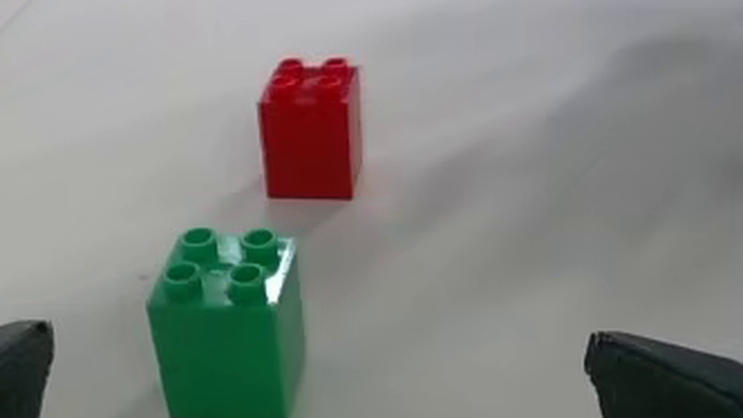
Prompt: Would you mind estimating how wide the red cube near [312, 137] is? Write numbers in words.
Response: Three centimetres.

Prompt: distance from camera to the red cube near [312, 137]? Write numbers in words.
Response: Thirty-one centimetres.

